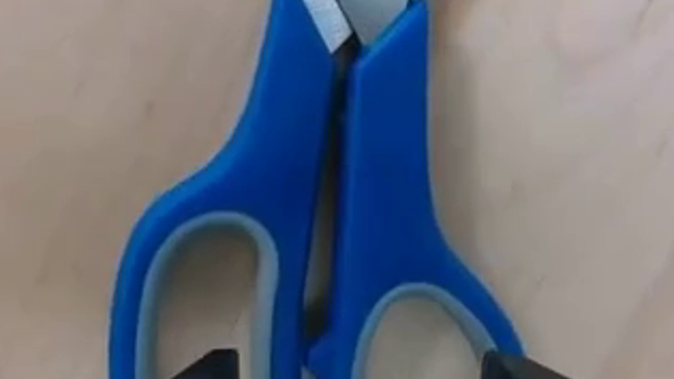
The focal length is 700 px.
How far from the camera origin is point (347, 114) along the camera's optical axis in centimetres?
11.0

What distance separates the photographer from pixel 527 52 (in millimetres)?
122

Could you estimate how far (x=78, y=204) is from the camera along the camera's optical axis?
0.376ft

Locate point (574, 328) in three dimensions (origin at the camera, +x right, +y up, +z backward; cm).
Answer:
(4.6, -2.7, -13.4)

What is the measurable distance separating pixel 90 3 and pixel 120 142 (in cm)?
2.2

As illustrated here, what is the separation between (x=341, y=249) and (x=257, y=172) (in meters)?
0.018

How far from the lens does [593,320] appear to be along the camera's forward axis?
0.134 meters

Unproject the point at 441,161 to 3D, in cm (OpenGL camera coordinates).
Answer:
(1.8, 0.5, -12.3)

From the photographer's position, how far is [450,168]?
0.124m

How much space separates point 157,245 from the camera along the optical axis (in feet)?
0.360

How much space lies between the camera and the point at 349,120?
0.109m

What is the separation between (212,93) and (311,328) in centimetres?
4.4

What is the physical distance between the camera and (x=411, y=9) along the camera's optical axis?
109 mm

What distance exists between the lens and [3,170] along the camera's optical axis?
0.366ft

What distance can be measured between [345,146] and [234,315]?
3.8cm

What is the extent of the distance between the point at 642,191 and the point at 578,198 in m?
0.012

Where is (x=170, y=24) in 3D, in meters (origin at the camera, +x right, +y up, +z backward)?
(-0.026, 0.026, -0.112)

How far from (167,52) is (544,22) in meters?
0.063

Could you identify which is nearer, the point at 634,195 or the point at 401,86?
the point at 401,86

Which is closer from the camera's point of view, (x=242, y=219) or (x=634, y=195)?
(x=242, y=219)
